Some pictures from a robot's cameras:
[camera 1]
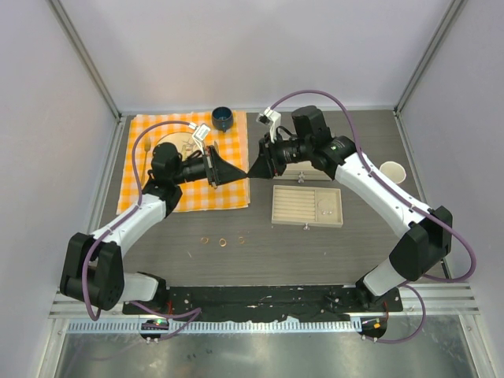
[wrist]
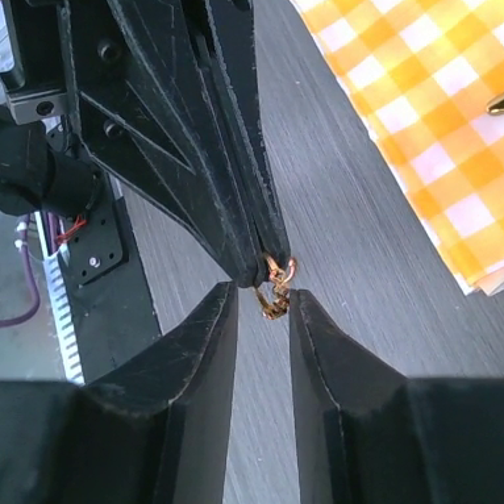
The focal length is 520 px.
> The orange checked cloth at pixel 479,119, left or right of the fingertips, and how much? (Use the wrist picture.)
6 in right
